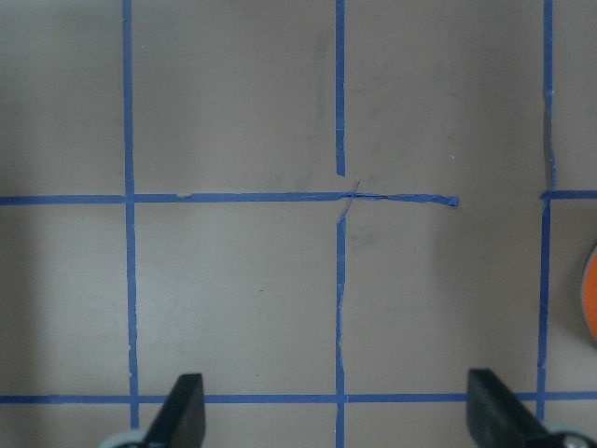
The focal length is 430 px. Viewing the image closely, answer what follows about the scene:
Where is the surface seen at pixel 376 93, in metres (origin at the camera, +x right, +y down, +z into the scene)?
(0.087, -0.150, 0.493)

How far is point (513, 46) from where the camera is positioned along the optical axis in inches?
19.24

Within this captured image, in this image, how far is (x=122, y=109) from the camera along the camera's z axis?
0.49 metres

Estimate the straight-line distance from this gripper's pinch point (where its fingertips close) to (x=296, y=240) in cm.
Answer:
34.5

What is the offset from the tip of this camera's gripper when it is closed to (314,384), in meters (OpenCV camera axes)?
(0.006, 0.130, 0.351)

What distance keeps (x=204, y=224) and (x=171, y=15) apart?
24.0cm

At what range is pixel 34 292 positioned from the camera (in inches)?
19.99

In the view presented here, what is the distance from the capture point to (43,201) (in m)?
0.50

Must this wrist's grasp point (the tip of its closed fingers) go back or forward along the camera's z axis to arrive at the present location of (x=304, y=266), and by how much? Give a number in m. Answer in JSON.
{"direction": "forward", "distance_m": 0.344}

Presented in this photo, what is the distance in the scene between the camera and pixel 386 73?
1.612ft

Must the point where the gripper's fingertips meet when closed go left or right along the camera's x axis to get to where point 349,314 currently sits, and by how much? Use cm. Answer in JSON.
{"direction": "right", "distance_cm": 4.6}

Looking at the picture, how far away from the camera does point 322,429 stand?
1.688 feet

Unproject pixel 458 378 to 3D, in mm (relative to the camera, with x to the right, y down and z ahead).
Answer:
(187, 181, 510)

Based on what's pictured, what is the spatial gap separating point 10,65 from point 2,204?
160mm

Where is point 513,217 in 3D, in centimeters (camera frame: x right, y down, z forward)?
(24.7, -1.0, 50.0)

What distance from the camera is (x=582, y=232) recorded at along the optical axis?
50.0cm

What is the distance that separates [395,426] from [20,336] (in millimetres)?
456

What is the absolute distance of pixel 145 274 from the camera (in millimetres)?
506

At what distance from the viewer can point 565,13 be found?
48.6cm

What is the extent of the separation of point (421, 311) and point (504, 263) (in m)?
0.11

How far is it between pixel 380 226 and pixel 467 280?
121 mm

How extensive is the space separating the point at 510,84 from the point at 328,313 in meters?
0.33
